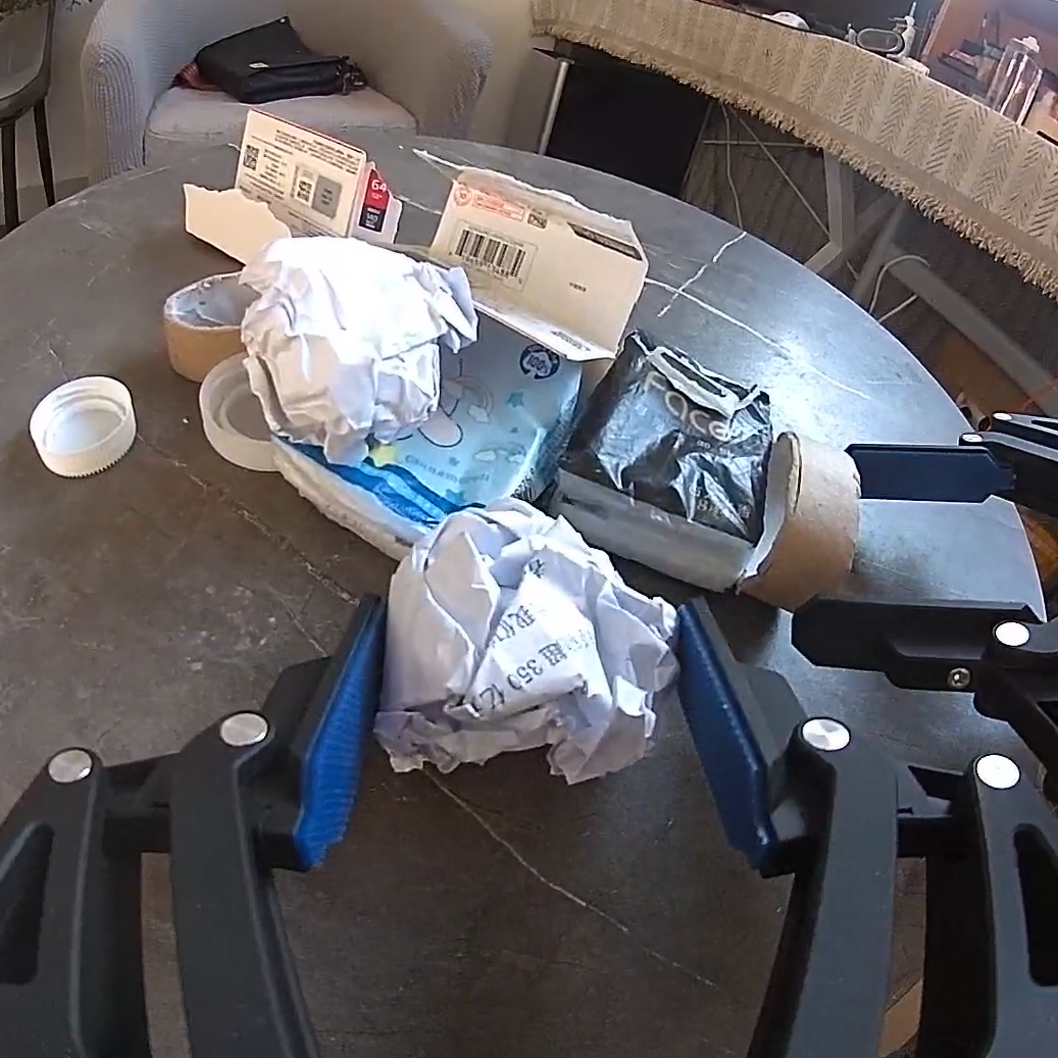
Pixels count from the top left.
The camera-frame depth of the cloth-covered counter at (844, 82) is 74.2cm.
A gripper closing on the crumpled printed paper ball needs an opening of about 5.0cm.
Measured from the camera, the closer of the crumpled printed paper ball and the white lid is the crumpled printed paper ball.
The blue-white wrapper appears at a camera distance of 15.6cm.
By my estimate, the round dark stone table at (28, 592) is 10.7cm from the camera.
